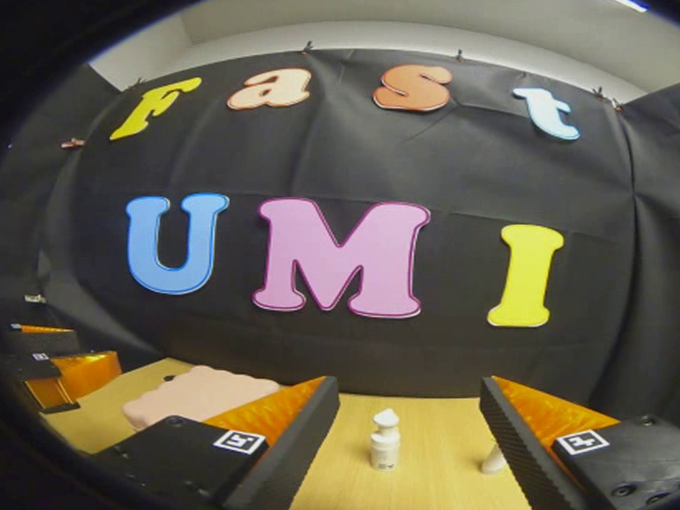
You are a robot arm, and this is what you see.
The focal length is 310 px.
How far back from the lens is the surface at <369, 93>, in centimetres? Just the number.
64.5
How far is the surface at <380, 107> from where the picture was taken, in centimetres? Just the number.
63.6
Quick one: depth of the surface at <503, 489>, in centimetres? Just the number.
29.4
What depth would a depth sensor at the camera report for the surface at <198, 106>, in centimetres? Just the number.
71.9
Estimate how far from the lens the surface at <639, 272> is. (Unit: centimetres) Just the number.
52.2
